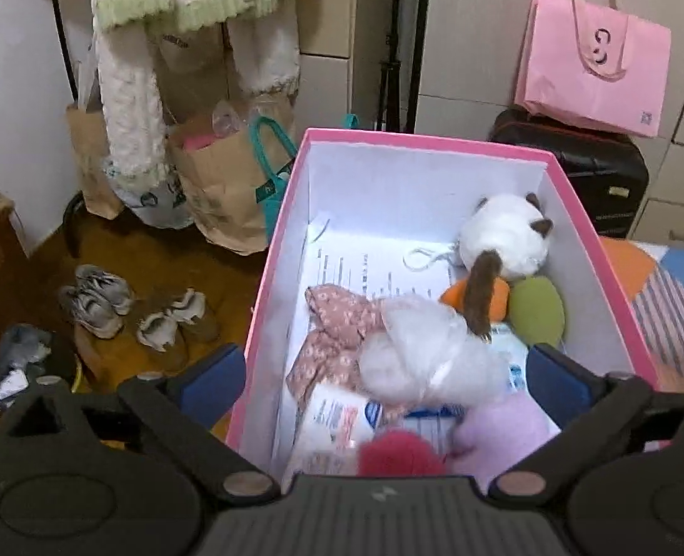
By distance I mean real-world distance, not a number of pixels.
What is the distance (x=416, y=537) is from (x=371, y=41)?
1.28 metres

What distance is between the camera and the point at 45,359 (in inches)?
28.35

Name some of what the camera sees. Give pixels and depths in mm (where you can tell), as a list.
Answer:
- floral cloth [339,329]: 304 mm
- red pompom [397,454]: 220 mm
- white mesh puff [425,354]
- white plush toy [500,236]: 328 mm
- pink box [600,255]: 263 mm
- green sponge [536,310]: 311 mm

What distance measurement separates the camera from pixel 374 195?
38.9 cm

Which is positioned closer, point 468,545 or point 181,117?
point 468,545

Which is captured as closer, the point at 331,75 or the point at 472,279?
the point at 472,279

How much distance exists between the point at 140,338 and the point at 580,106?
113.5 cm

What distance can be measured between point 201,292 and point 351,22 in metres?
0.79

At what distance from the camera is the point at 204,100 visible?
1.24 meters

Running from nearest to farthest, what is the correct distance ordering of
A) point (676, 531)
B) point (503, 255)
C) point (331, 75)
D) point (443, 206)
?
point (676, 531), point (503, 255), point (443, 206), point (331, 75)

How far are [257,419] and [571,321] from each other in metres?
0.22

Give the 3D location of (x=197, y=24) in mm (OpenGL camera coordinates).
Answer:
(-261, 433, -700)

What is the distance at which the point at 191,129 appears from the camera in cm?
105.7

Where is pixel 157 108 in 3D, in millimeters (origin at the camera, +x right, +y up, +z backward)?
(-350, 309, -787)

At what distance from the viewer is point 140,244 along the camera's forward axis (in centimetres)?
137.6

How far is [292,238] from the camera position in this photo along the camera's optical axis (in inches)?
12.89

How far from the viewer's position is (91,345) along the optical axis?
105.4 cm

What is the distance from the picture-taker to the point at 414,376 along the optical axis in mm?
249
